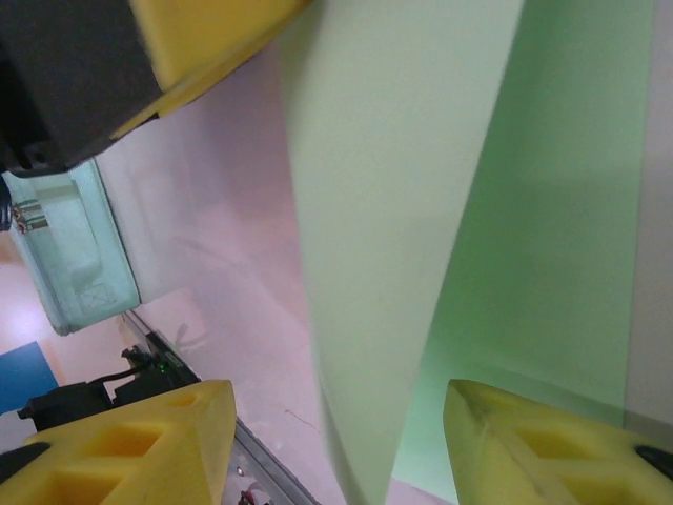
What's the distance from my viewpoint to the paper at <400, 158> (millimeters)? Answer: about 107 millimeters
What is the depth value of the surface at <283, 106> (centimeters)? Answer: about 13.8 centimeters
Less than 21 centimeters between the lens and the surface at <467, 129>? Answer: yes
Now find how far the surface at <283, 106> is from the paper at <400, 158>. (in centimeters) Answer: about 5.2 centimeters
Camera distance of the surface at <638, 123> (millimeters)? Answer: about 65 millimeters
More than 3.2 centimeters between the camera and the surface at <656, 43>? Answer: yes
